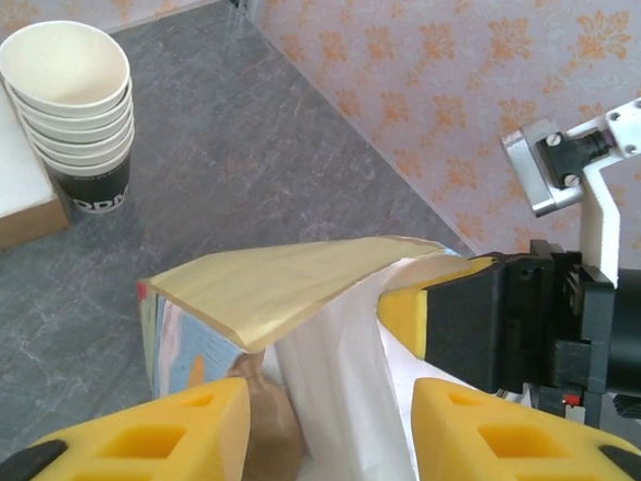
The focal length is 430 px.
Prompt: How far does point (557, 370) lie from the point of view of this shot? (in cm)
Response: 16.5

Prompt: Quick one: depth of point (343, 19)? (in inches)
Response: 25.0

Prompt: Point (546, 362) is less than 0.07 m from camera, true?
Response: no

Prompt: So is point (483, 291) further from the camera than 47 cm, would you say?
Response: no

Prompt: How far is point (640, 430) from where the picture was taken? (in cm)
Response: 58.5

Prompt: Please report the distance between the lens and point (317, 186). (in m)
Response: 0.591

